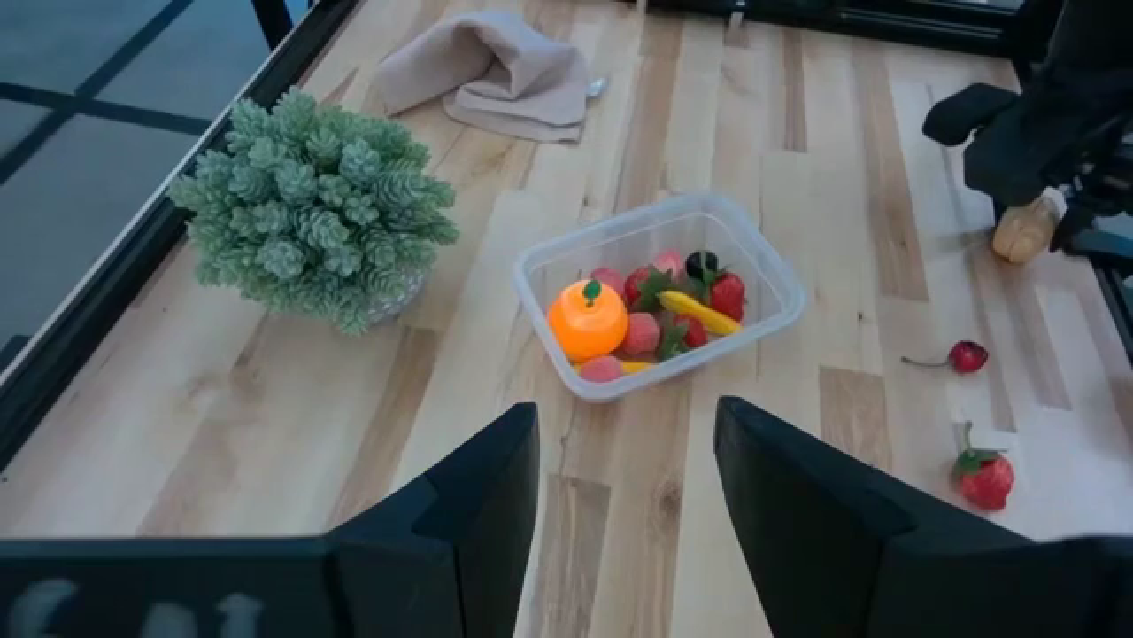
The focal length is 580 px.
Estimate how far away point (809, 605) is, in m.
0.07
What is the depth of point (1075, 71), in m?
0.37
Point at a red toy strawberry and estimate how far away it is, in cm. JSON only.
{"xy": [985, 475], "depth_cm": 34.0}
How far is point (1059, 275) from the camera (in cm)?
46.4
